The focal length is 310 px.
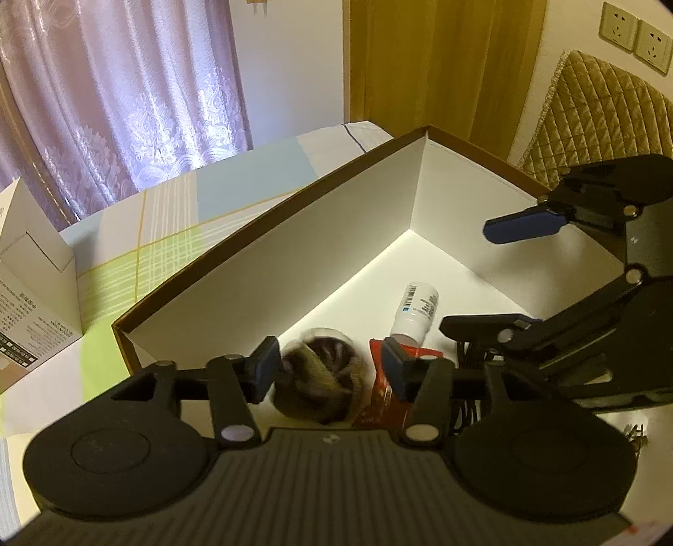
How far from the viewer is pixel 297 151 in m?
0.40

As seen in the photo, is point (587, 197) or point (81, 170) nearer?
point (587, 197)

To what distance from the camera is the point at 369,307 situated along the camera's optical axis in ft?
0.83

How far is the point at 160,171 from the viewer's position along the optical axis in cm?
113.4

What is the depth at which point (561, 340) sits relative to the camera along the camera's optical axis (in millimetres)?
95

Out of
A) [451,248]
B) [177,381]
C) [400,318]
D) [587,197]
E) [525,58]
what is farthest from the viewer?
[525,58]

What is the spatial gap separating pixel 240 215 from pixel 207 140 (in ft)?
3.43

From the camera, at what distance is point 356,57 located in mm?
361

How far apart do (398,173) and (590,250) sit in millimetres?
154

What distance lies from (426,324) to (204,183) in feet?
1.01

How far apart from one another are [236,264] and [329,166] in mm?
254

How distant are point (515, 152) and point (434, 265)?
0.64 m

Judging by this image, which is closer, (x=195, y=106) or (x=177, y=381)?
(x=177, y=381)

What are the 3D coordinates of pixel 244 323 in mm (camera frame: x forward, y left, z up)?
(193, 58, -32)

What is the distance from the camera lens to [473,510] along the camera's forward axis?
3.7 centimetres

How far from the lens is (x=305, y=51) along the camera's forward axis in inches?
18.08

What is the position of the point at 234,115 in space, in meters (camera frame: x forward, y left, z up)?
(1.114, 0.411, 0.638)

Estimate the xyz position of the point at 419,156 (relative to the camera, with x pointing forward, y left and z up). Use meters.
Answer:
(0.233, -0.066, 0.093)

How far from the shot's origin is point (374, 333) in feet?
0.79

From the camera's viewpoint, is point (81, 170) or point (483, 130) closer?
point (483, 130)

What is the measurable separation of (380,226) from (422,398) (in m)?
0.19

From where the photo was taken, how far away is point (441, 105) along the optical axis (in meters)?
0.49

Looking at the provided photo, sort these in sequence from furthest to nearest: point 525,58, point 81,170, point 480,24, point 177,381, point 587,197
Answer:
point 81,170 → point 525,58 → point 480,24 → point 587,197 → point 177,381
